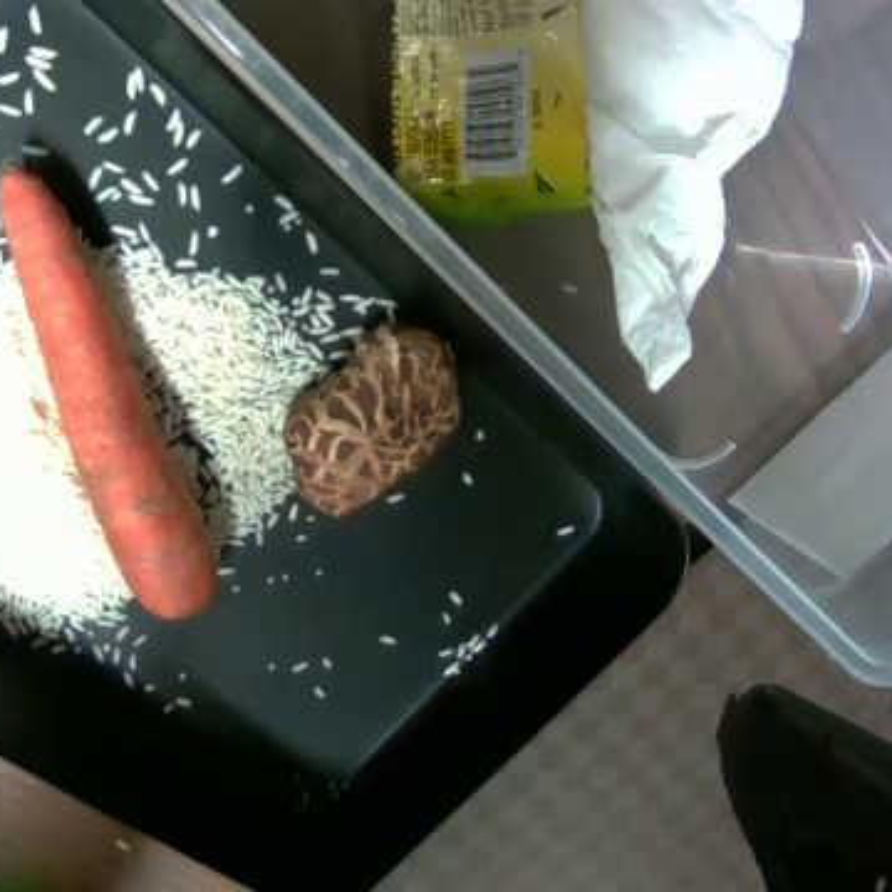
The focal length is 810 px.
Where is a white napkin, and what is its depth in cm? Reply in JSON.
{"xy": [690, 58], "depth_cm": 21.8}
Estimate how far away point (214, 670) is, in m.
0.28
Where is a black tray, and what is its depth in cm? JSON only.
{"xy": [293, 784], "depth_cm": 30.9}
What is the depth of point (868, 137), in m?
0.26
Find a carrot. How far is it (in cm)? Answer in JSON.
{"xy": [144, 504], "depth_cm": 22.9}
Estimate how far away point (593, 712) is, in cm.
32.6
